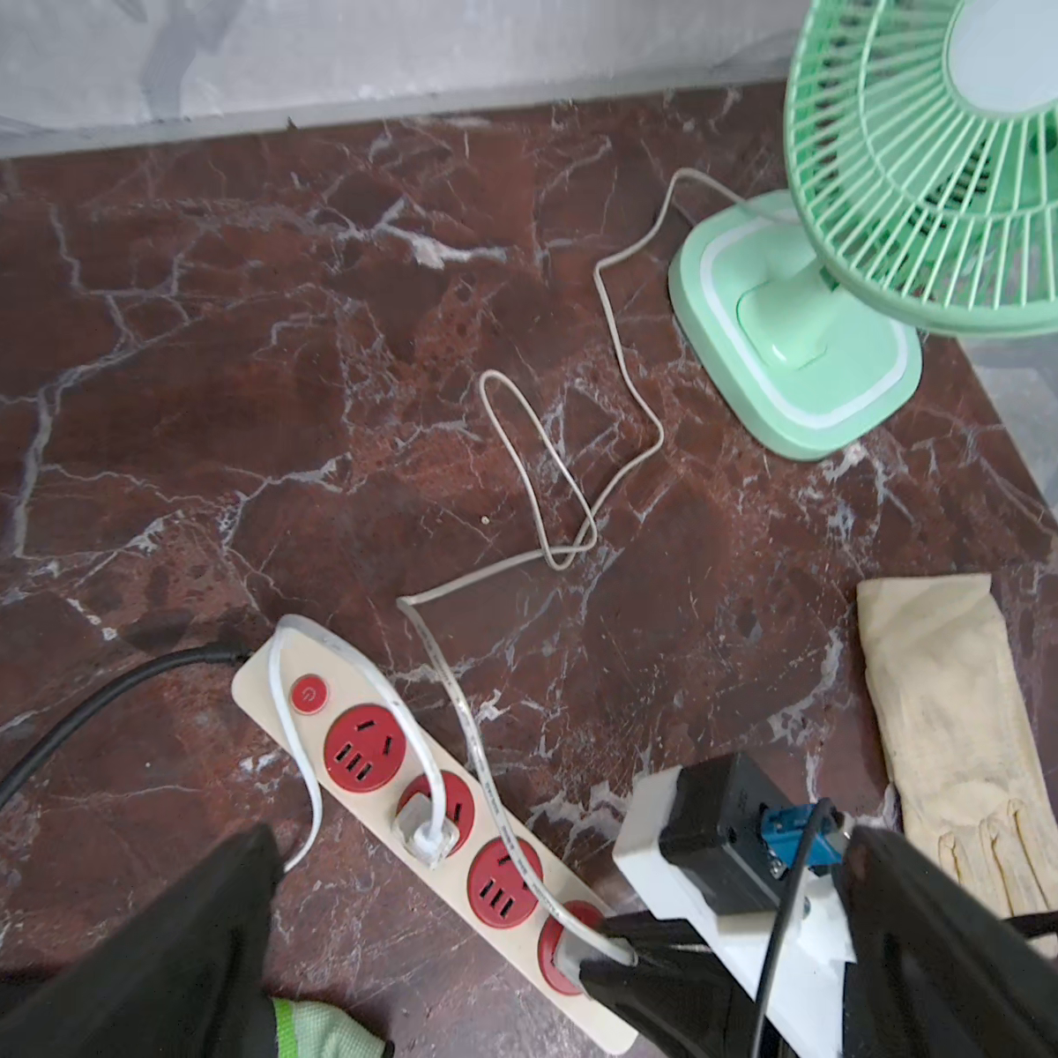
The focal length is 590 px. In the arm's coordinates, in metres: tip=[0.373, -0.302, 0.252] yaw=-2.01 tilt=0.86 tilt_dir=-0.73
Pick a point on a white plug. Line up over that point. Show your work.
White plug: at (430, 846)
Going straight down, the gripper lands at: (424, 791)
Offset right in the picture ≈ 0.003 m
Offset up in the picture ≈ -0.021 m
Picture right, in the arm's axes = (cos(yaw), sin(yaw)) = (cos(-2.01), sin(-2.01)) = (-0.425, -0.905)
Picture up, in the arm's axes = (-sin(yaw), cos(yaw)) = (0.905, -0.425)
Move = offset right × picture right + offset up × picture up = 0.003 × (-0.425, -0.905) + (-0.021) × (0.905, -0.425) = (-0.020, 0.006) m
Target = tip + move = (0.373, -0.302) + (-0.020, 0.006) = (0.353, -0.296) m
Distance to move = √((-0.020)² + 0.006²) = 0.021 m
Lined up to begin with (within 0.02 m)? 0.021 ≥ 0.02, so no
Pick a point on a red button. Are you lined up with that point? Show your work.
Red button: at (312, 689)
Going straight down, the gripper lands at: (424, 791)
Offset right in the picture ≈ -0.055 m
Offset up in the picture ≈ 0.043 m
Picture right, in the arm's axes = (cos(yaw), sin(yaw)) = (cos(-2.01), sin(-2.01)) = (-0.425, -0.905)
Picture up, in the arm's axes = (-sin(yaw), cos(yaw)) = (0.905, -0.425)
Move = offset right × picture right + offset up × picture up = -0.055 × (-0.425, -0.905) + 0.043 × (0.905, -0.425) = (0.062, 0.032) m
Target = tip + move = (0.373, -0.302) + (0.062, 0.032) = (0.435, -0.270) m
Distance to move = √(0.062² + 0.032²) = 0.070 m
Lined up (within 0.02 m)? 0.070 ≥ 0.02, so no
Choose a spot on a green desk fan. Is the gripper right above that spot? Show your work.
Green desk fan: at (1041, 160)
Going straight down, the gripper lands at: (424, 791)
Offset right in the picture ≈ 0.210 m
Offset up in the picture ≈ 0.228 m
Picture right, in the arm's axes = (cos(yaw), sin(yaw)) = (cos(-2.01), sin(-2.01)) = (-0.425, -0.905)
Picture up, in the arm's axes = (-sin(yaw), cos(yaw)) = (0.905, -0.425)
Move = offset right × picture right + offset up × picture up = 0.210 × (-0.425, -0.905) + 0.228 × (0.905, -0.425) = (0.117, -0.287) m
Target = tip + move = (0.373, -0.302) + (0.117, -0.287) = (0.490, -0.589) m
Distance to move = √(0.117² + (-0.287)²) = 0.310 m
Lined up (within 0.02 m)? 0.310 ≥ 0.02, so no
